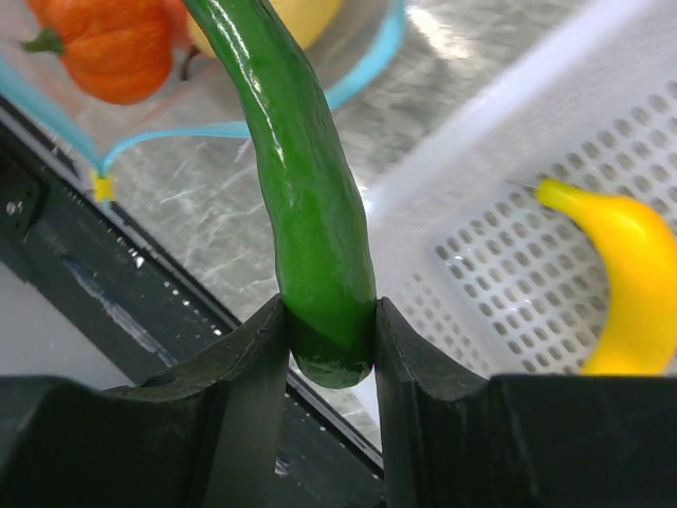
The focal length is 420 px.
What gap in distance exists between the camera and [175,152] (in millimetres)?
335

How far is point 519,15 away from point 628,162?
0.104 metres

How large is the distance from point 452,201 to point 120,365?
0.355m

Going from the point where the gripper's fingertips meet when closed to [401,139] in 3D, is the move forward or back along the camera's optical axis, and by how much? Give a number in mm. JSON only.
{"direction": "forward", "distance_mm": 125}

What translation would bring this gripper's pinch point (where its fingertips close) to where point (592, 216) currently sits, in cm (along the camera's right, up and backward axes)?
(13.8, 3.7, -7.2)

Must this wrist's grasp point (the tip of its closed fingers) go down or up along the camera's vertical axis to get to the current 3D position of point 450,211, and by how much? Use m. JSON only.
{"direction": "up", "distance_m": 0.045}

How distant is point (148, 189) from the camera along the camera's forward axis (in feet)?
1.159

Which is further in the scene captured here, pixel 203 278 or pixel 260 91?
pixel 203 278

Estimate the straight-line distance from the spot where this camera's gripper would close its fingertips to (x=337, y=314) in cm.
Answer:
2.6

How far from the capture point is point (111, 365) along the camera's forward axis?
1.362ft

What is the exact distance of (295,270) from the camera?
0.119 metres

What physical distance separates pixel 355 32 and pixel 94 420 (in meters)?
0.282

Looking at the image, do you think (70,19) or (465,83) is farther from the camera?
(465,83)

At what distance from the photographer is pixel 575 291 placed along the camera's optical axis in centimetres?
25.5

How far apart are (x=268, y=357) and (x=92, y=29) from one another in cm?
20.6

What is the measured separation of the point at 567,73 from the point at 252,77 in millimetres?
208

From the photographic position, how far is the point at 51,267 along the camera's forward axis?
1.338 feet

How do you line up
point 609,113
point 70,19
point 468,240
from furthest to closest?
point 468,240
point 609,113
point 70,19

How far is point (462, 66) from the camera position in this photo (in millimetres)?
252

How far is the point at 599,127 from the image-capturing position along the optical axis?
0.233 meters

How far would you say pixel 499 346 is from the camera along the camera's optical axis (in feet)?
0.917

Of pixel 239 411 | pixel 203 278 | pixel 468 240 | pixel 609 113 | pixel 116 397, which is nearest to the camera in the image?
pixel 116 397

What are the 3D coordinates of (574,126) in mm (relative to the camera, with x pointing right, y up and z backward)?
(133, 73, -240)

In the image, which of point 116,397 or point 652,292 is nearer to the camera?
point 116,397

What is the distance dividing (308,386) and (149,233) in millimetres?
192

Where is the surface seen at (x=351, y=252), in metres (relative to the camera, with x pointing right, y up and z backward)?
(0.001, 0.000, -0.120)

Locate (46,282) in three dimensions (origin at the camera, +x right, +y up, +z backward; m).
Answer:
(-0.304, -0.031, -0.415)
